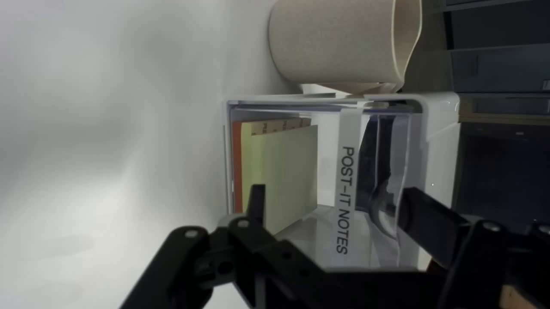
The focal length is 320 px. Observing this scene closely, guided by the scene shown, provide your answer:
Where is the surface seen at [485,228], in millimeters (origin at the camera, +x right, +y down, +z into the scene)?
(75, 26, 114)

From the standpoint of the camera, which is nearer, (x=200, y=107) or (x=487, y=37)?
(x=200, y=107)

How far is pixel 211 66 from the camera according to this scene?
0.706ft

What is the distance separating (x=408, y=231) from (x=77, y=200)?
0.537ft

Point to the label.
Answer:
(344, 199)

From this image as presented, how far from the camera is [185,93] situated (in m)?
0.201

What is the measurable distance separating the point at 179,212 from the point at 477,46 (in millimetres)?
5032

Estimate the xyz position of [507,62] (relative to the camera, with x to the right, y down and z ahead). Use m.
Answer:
(3.072, -1.262, 4.218)

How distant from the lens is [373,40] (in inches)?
8.17

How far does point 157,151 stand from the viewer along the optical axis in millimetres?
189

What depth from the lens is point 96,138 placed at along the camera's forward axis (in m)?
0.160

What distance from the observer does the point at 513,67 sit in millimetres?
4216

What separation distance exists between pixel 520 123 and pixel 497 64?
100.6 centimetres

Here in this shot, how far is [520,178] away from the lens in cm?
457.1

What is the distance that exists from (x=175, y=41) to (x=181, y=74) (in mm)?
19

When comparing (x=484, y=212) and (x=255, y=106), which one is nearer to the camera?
(x=255, y=106)

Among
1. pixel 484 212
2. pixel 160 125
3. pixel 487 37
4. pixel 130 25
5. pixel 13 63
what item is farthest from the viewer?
pixel 484 212

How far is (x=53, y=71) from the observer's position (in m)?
0.141
